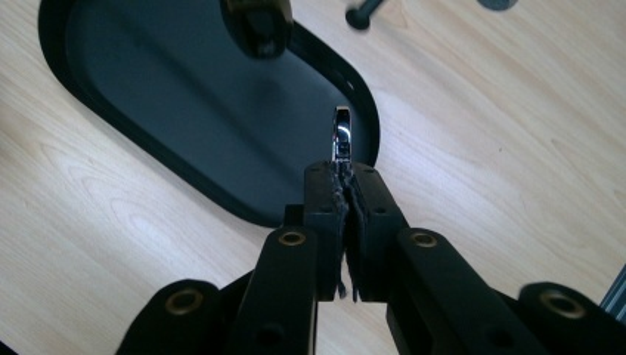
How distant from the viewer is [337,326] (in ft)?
0.901

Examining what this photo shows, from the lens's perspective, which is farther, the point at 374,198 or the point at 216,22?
the point at 216,22

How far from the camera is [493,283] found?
288 mm

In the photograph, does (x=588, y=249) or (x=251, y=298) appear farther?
(x=588, y=249)

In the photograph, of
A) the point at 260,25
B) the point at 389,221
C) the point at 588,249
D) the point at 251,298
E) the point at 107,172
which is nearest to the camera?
the point at 251,298

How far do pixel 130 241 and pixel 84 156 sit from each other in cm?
8.3

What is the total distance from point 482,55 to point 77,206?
38.6 centimetres

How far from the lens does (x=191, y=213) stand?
273 mm

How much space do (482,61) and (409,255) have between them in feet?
0.990

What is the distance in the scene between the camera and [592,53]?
12.26 inches

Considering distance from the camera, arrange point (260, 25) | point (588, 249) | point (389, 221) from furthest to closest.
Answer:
point (588, 249)
point (260, 25)
point (389, 221)

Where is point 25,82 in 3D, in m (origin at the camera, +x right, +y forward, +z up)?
(-0.244, 0.271, 0.081)

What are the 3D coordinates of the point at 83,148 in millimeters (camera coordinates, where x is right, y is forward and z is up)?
(-194, 271, 24)

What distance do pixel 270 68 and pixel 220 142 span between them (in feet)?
0.258

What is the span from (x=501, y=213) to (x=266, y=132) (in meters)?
0.226

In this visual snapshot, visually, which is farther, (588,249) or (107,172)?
(588,249)

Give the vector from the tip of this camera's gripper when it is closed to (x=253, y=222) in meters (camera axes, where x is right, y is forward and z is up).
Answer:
(-0.058, 0.152, -0.031)

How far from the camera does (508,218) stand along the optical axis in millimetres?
293

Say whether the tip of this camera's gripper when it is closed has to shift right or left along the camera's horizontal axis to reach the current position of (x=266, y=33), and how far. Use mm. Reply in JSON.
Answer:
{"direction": "left", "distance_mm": 38}

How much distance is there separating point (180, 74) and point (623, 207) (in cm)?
42.7

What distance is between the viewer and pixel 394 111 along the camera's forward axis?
11.53 inches

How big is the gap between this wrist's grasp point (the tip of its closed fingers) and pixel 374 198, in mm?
30

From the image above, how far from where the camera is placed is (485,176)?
0.294 meters

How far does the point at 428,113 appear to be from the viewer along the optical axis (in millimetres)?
295

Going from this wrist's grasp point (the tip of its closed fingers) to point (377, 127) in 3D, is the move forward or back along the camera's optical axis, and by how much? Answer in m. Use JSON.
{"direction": "forward", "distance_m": 0.149}

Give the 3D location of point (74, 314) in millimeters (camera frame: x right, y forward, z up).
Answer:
(-195, 261, -112)

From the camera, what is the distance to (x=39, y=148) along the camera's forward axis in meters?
0.268
